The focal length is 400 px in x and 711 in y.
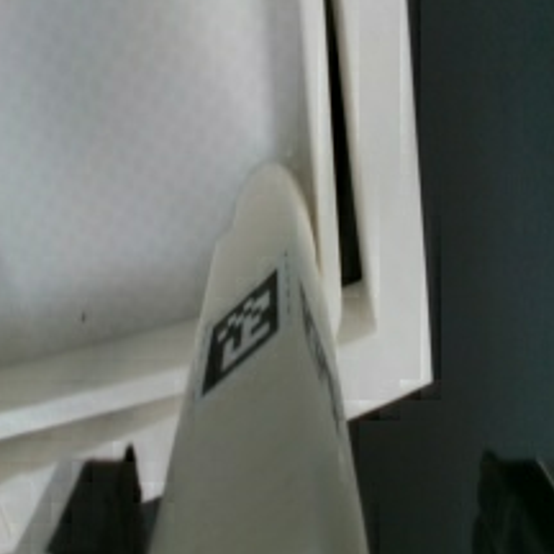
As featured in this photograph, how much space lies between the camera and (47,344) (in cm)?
19.0

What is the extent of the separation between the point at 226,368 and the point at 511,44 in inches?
5.82

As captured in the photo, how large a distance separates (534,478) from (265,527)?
0.05 metres

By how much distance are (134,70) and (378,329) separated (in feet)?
0.37

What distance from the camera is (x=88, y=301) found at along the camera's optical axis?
0.18 metres

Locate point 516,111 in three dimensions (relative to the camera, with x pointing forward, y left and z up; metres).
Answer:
(0.173, -0.103, 0.040)

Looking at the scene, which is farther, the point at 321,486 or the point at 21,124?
the point at 21,124

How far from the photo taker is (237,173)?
0.17 meters

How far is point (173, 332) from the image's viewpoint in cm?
18.7

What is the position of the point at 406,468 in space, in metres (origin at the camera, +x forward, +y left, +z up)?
(0.211, -0.067, -0.056)

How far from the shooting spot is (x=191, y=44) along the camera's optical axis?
6.37 inches

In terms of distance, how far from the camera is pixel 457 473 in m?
0.21

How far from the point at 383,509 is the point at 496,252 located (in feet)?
0.30

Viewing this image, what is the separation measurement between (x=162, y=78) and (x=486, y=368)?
0.17 meters

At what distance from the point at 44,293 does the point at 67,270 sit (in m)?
0.01

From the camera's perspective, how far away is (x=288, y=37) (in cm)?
16.2

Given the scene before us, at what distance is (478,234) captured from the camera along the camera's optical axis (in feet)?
0.61

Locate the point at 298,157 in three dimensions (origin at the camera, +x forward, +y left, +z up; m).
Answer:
(0.172, -0.009, 0.029)

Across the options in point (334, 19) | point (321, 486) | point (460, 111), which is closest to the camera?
point (321, 486)

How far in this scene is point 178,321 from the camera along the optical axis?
0.19m

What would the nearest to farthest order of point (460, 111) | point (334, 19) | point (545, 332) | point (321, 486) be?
point (321, 486) → point (334, 19) → point (460, 111) → point (545, 332)

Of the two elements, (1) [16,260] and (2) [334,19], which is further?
(1) [16,260]

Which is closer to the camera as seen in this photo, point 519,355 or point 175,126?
point 175,126
